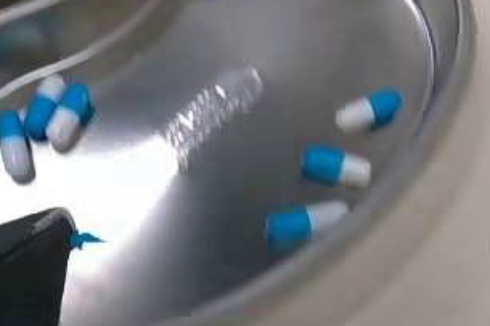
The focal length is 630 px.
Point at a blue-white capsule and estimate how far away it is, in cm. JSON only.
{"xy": [73, 114], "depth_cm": 18.6}
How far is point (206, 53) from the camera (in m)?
0.202
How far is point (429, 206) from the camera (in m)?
0.177
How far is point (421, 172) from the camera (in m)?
0.182
